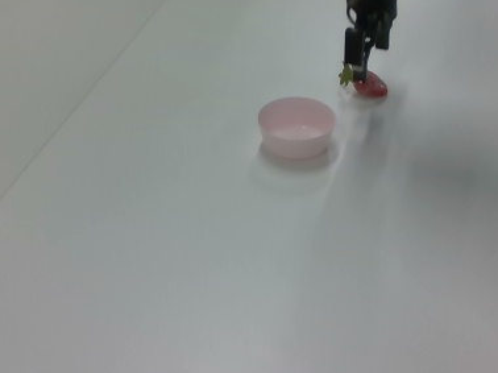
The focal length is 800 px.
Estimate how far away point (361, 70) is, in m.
1.236
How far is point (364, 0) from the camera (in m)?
1.178
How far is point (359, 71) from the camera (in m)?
1.241
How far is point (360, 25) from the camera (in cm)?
119.8
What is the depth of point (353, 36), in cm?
118.9
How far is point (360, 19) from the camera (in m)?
1.201
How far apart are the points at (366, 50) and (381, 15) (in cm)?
6.2
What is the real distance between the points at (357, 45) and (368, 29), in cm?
3.3
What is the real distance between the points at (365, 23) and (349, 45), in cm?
4.0
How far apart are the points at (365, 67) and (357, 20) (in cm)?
7.8
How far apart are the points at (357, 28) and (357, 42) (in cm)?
2.2
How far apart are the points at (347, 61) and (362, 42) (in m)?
0.040
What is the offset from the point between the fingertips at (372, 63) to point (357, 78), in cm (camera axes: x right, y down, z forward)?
-3.2, 2.7, -3.8
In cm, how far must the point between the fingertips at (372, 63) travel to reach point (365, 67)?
5.7
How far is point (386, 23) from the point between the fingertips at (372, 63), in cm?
7.0
